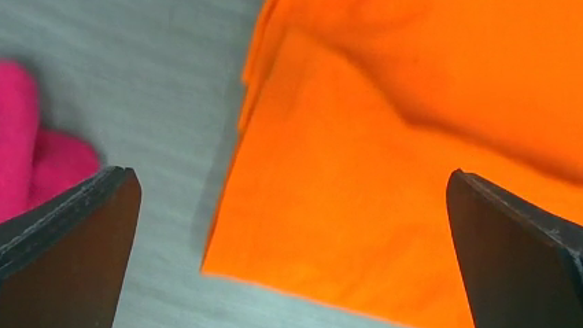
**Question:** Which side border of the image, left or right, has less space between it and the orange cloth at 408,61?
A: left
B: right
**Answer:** B

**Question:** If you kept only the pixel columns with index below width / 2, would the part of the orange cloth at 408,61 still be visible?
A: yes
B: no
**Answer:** B

